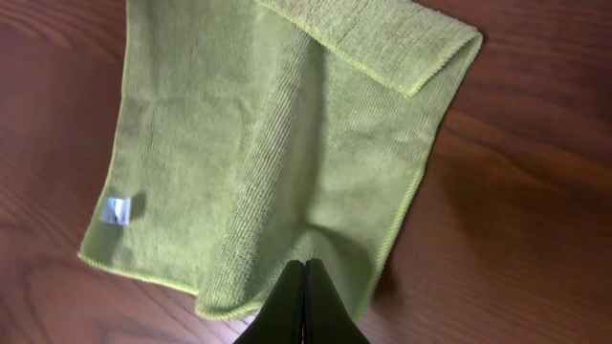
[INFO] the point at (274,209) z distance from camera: 19.4 cm.
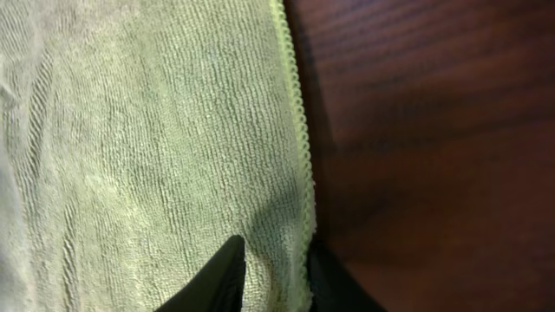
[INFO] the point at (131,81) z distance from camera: 12.2 cm.
